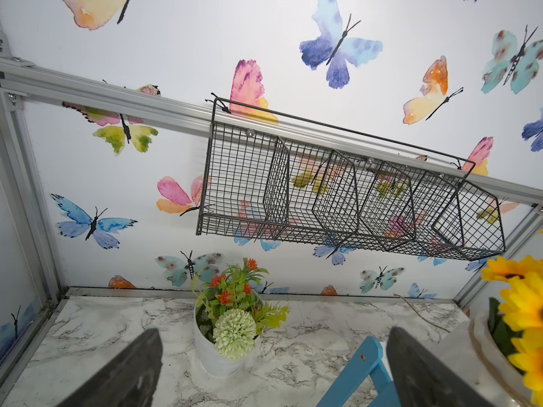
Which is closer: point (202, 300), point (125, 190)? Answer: Point (202, 300).
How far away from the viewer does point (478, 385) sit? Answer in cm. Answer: 16.7 cm.
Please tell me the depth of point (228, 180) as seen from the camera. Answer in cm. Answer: 44.0 cm.
